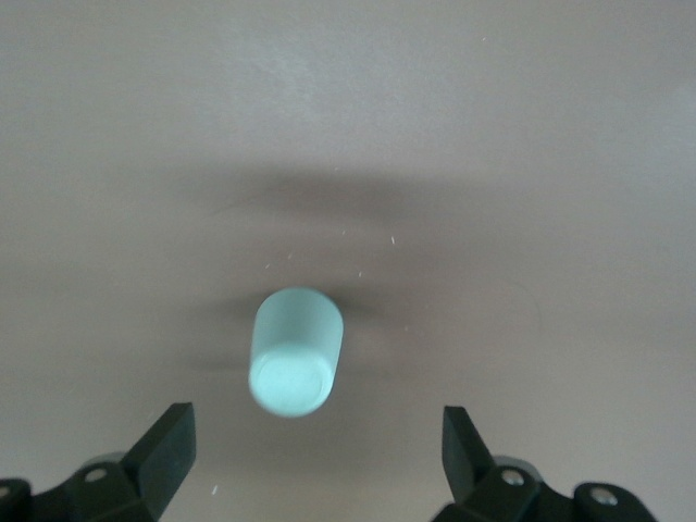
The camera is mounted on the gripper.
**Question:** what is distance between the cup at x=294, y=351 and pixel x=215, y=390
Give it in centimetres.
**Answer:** They're about 14.6 centimetres apart.

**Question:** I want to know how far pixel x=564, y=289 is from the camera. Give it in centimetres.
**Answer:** Around 36.6 centimetres.

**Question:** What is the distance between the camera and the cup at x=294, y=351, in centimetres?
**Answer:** 27.4 centimetres.

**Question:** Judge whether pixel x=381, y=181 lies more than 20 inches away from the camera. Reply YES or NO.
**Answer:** NO

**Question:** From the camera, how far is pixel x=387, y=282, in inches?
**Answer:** Pixel x=387, y=282 sits about 14.0 inches away.

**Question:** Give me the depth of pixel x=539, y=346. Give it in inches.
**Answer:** Roughly 15.0 inches from the viewpoint.

